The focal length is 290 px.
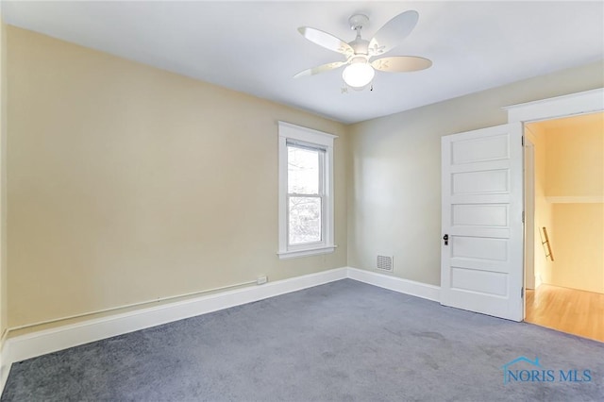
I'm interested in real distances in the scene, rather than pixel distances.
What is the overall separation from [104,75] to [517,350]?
4.49 meters

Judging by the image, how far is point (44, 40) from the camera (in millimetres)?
2428

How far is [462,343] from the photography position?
260cm

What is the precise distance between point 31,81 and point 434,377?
3.94 meters

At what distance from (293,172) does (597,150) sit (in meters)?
4.77

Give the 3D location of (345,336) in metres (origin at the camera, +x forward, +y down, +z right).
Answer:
(2.74, 1.30, 0.42)

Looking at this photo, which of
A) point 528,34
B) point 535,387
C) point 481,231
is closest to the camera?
point 535,387

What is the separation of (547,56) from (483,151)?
1060 mm

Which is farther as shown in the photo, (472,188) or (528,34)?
(472,188)

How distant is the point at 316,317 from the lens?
10.5 ft

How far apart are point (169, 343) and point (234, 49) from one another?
2.73 meters

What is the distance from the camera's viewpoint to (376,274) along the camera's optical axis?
4.57m

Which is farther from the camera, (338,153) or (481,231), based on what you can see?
(338,153)

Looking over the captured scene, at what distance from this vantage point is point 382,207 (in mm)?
4531

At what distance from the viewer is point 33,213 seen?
2.36 metres

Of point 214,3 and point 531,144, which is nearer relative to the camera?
point 214,3

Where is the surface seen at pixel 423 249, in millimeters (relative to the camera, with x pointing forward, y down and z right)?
(4031, 685, 1709)

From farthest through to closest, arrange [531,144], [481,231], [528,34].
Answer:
[531,144], [481,231], [528,34]

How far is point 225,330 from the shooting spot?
9.31ft

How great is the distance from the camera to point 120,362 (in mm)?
2248

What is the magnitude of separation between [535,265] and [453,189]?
7.57 feet

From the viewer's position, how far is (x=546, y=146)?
498 centimetres

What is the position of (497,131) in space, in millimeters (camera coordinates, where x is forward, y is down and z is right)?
(3305, -801, 2262)
